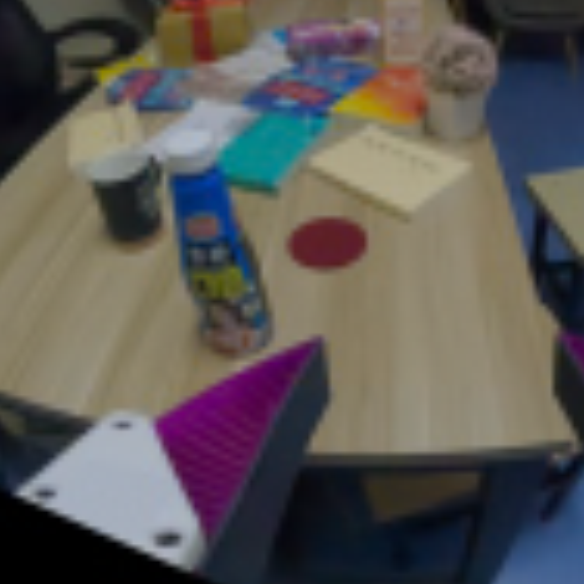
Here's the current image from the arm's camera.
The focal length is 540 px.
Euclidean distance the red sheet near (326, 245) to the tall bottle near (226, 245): 8.4 inches
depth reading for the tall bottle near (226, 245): 18.0 inches
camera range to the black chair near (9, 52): 65.5 inches
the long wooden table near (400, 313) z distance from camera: 21.6 inches
